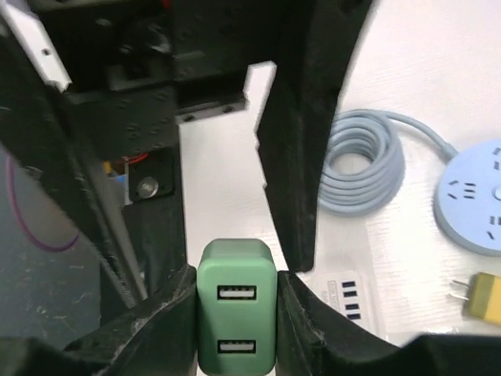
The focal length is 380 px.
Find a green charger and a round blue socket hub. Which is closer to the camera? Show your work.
Green charger: at (238, 272), depth ≈ 11.8 cm
Round blue socket hub: at (493, 193), depth ≈ 34.1 cm
Comparison: 11.8 < 34.1
Closer to the camera: green charger
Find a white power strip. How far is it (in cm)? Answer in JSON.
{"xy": [344, 290], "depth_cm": 36.9}
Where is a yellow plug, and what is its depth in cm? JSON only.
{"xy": [500, 301], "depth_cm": 32.4}
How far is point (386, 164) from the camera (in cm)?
36.0
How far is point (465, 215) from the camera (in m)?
0.346
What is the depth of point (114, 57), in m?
0.127
